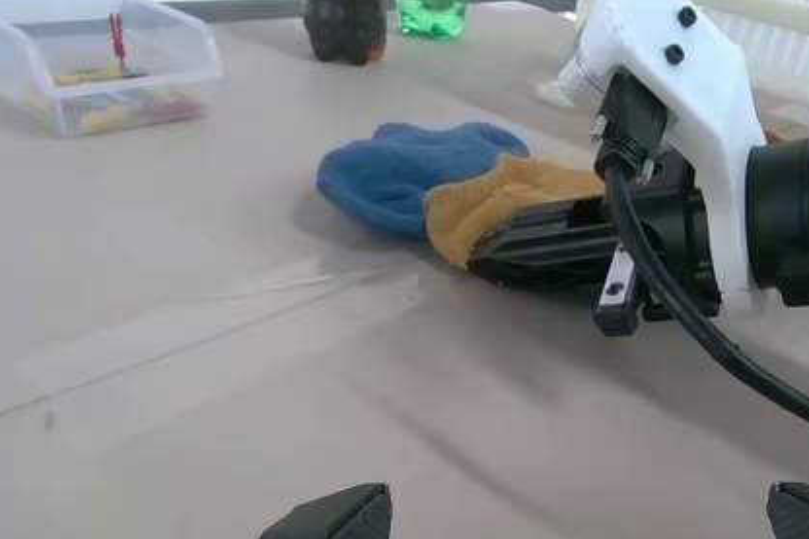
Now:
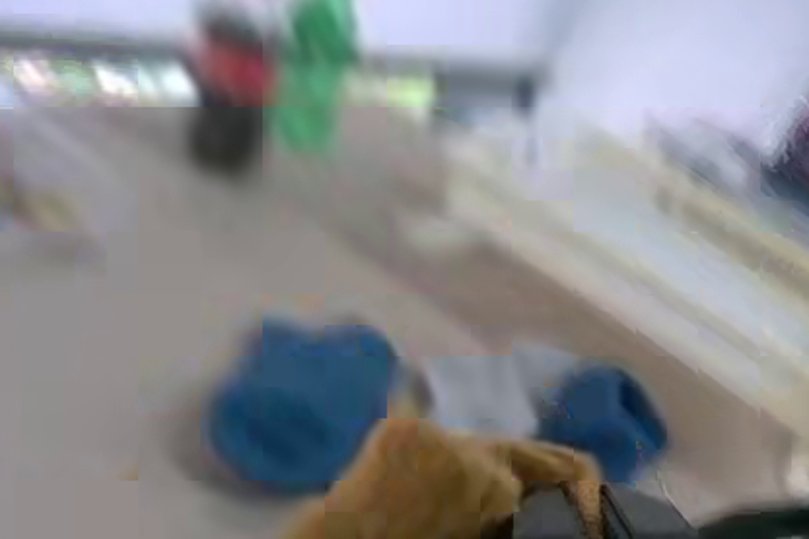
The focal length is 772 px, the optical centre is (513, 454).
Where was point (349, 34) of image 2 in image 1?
out of view
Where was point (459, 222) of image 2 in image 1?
hidden
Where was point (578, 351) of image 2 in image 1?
hidden
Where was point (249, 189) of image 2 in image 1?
[363, 69]
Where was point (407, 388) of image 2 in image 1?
hidden
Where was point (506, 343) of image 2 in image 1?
hidden
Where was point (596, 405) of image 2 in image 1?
hidden
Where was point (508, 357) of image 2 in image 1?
hidden
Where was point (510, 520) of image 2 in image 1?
on the gripper
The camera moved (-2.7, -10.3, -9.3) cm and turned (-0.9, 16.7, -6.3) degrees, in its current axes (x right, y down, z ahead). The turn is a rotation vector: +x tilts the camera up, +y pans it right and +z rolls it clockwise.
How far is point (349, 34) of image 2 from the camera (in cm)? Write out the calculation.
In image 1: out of view, so can't triangulate
Depth ≈ 62.8 cm
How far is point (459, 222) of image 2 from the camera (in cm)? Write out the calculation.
In image 1: hidden, so can't triangulate
Depth ≈ 70.4 cm
